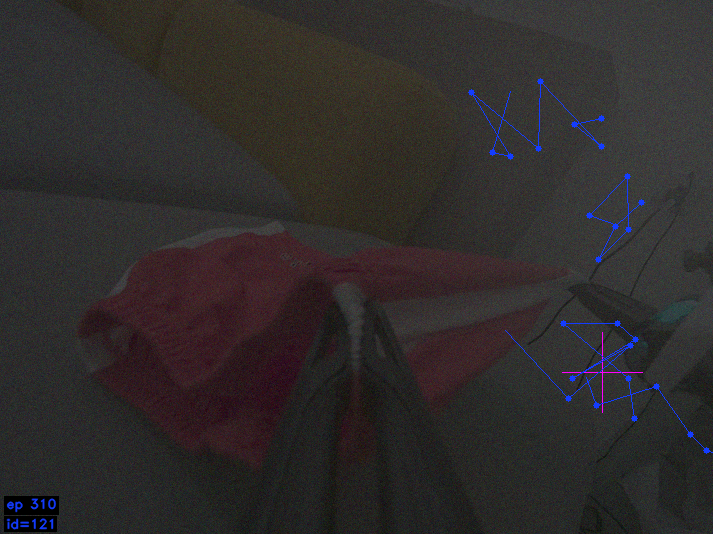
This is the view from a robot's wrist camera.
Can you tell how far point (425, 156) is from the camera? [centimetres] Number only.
84.6
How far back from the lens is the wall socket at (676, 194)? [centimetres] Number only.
77.7
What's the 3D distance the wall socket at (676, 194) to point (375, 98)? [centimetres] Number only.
68.2
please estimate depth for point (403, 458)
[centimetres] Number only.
6.0
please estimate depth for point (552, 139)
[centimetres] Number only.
80.6
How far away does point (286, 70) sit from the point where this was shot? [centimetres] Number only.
87.8
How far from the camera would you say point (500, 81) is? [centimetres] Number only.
87.2
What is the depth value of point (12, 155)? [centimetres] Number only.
41.4
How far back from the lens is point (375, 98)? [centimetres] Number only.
73.5
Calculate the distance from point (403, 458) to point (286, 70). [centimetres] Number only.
97.6
